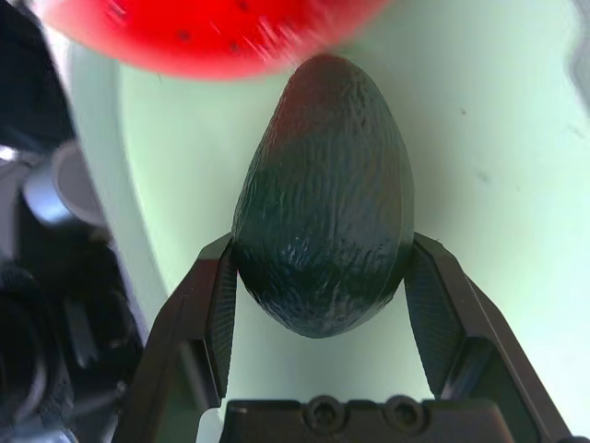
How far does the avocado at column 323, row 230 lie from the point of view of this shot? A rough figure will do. 10 cm
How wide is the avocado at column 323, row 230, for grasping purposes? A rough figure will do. 5 cm
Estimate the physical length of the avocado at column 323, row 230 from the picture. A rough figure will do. 8 cm
